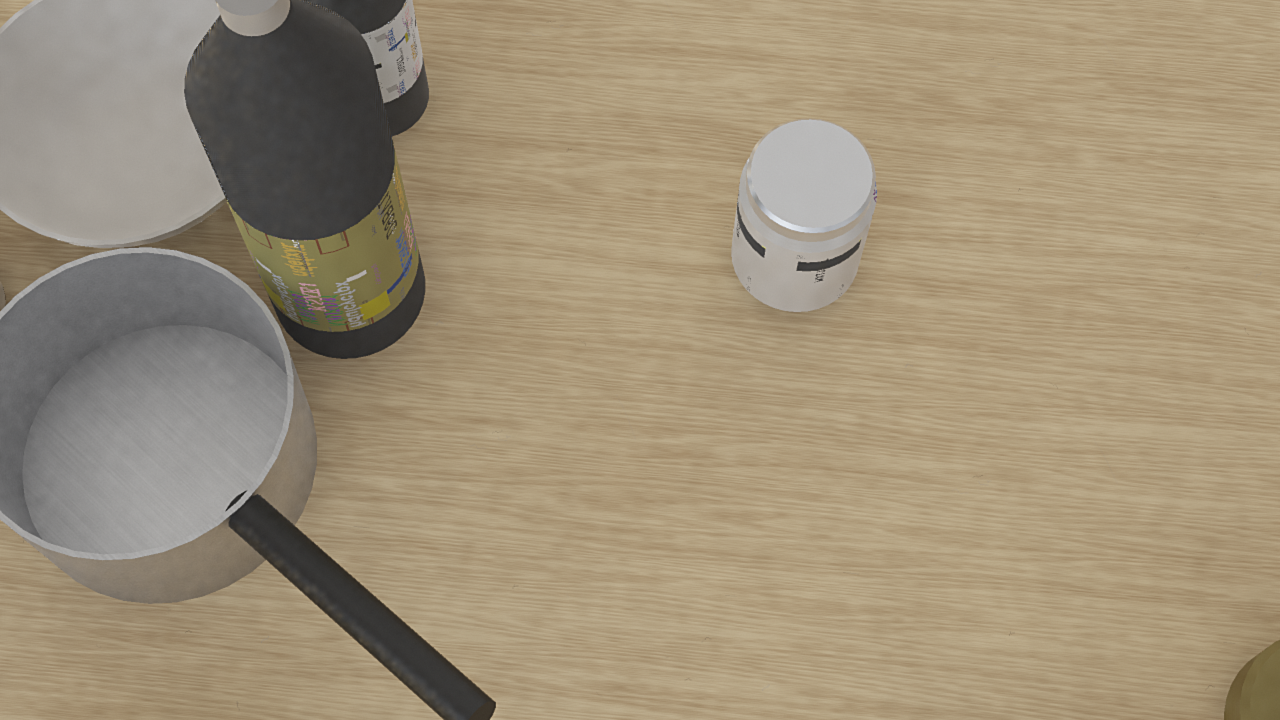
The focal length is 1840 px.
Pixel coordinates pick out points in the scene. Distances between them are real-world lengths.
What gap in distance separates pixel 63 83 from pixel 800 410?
47.7cm

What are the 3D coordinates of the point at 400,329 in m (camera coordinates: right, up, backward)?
(-0.136, 0.017, -1.045)

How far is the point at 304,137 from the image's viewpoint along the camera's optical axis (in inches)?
32.55

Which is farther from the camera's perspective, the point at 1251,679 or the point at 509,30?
the point at 509,30

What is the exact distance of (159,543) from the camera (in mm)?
1003

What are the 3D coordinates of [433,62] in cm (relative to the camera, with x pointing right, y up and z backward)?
(-12.6, 18.1, -112.2)

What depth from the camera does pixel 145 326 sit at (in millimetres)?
1047

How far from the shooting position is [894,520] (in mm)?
1016

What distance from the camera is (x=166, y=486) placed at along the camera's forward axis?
3.331 ft

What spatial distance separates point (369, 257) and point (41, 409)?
0.228 metres

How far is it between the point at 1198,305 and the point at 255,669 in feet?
1.867

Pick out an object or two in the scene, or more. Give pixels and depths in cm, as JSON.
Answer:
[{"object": "pot", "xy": [167, 445], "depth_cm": 102.4}, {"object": "jar", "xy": [803, 214], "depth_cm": 96.8}]

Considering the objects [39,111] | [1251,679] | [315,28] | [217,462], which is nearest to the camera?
[315,28]

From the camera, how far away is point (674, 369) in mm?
1048

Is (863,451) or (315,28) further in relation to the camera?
(863,451)

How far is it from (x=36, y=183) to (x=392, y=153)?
0.905ft

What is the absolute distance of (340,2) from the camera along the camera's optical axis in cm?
97.0

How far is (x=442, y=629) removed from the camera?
3.250 ft
